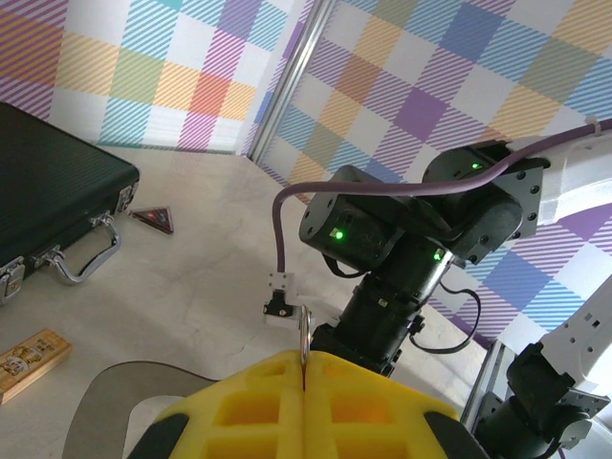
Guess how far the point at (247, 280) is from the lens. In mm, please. 533mm
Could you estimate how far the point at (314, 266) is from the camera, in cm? 66.1cm
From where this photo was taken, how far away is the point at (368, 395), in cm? 7.2cm
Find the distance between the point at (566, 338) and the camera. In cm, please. 41.0cm
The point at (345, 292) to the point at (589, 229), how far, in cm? 45.1cm
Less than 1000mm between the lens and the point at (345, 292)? Yes
